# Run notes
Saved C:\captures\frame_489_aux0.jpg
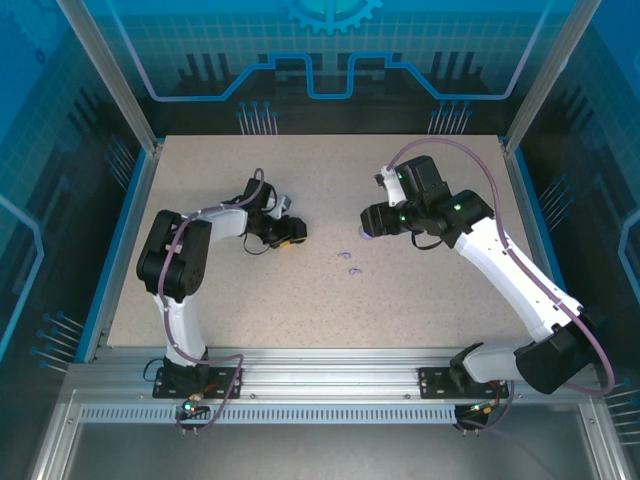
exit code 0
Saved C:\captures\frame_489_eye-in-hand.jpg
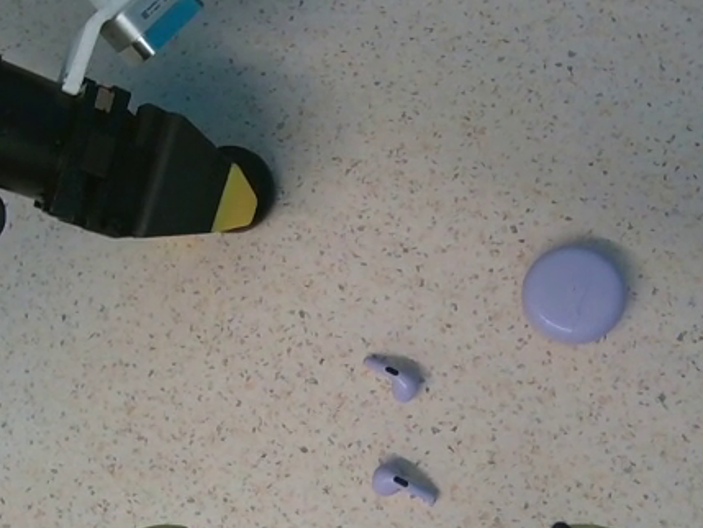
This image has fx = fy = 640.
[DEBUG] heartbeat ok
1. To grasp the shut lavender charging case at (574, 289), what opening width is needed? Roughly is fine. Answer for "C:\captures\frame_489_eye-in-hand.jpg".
Roughly 5 centimetres.
